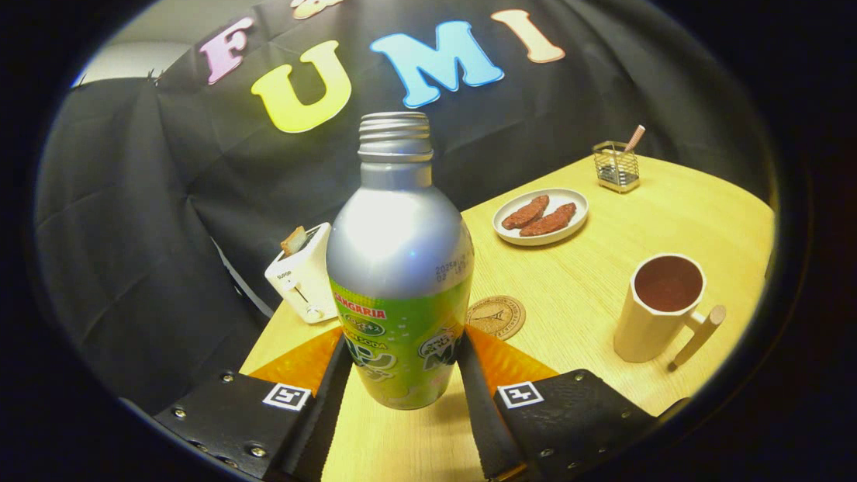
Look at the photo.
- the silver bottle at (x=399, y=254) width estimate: 5.6 centimeters
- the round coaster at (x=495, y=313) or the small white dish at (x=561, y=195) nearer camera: the round coaster
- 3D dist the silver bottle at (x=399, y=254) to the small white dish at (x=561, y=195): 54.5 centimeters
